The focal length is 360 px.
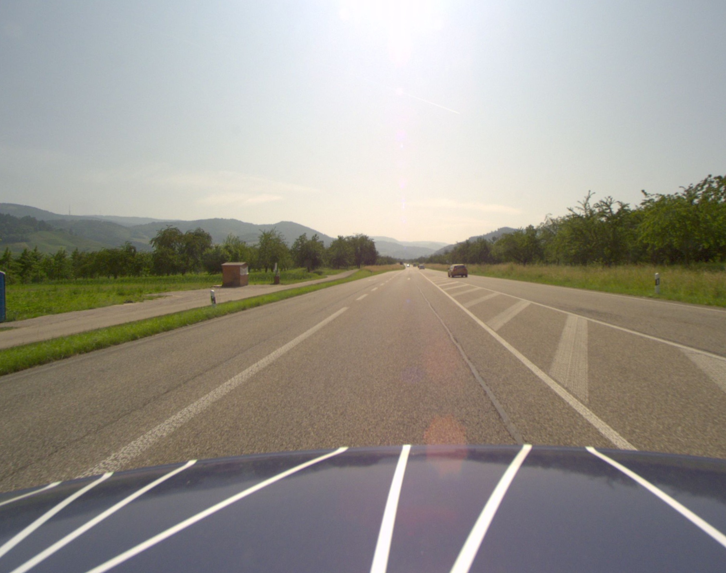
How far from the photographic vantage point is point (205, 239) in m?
81.5

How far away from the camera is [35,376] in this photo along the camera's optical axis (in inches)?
274

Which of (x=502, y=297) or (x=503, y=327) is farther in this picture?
(x=502, y=297)

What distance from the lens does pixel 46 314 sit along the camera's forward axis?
64.3 ft

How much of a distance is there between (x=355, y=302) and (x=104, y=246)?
240 ft

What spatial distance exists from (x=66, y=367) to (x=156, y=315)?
11428 mm

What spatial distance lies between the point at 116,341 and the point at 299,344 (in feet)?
14.0

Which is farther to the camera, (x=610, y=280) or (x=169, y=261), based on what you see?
(x=169, y=261)

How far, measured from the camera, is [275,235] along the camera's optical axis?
8188cm

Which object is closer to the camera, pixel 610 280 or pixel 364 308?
pixel 364 308

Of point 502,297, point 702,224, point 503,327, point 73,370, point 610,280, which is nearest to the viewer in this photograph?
point 73,370

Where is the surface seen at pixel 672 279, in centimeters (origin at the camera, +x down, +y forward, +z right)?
(-28, 1445, 1402)

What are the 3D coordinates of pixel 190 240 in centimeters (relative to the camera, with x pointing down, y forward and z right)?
(-954, 7721, -3415)

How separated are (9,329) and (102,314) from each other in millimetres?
3739

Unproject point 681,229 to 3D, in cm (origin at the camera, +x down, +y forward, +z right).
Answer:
(-375, 2109, 2128)

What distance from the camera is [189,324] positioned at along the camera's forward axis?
11.4 m

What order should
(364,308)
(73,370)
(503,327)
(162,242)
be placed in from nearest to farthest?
(73,370) → (503,327) → (364,308) → (162,242)

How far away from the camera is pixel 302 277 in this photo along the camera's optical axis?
175 ft

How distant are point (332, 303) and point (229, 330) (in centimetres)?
633

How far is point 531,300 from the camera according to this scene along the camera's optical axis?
14.1 meters

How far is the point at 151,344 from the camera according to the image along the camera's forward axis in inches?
363

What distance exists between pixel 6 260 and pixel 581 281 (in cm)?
9316

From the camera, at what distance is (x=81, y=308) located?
2137 cm
